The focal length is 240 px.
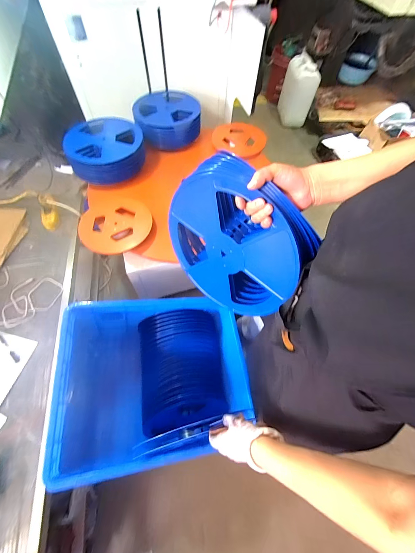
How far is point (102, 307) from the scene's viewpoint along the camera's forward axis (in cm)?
81.4

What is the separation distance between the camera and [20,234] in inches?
39.88

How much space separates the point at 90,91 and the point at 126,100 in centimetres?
20.3

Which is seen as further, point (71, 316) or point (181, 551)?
point (181, 551)

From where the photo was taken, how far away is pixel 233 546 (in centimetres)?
99.2

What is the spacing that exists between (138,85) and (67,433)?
67.39 inches

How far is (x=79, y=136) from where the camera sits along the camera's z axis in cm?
104.5

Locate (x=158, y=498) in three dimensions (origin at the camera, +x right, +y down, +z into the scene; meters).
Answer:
(-0.211, 0.950, 1.022)

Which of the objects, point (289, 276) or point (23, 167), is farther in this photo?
point (23, 167)

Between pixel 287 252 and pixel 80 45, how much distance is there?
1.42 metres

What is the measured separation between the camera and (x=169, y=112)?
112.0 centimetres

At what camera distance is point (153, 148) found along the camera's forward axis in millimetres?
1121

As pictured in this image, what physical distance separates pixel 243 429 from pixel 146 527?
36.37 inches

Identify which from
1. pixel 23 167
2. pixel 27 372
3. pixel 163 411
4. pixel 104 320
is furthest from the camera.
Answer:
pixel 23 167

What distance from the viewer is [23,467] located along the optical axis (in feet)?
2.07

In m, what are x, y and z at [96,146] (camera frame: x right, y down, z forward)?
(-0.468, -0.551, 1.009)

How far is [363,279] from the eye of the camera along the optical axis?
224mm

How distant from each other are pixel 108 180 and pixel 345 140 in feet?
6.09

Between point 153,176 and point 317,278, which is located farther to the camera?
point 153,176

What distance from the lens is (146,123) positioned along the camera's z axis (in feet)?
3.56

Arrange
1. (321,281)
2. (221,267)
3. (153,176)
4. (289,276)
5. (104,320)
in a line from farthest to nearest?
(153,176), (104,320), (221,267), (289,276), (321,281)

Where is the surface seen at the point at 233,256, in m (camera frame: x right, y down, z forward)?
(0.054, -0.042, 0.499)

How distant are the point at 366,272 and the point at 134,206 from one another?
3.064 feet
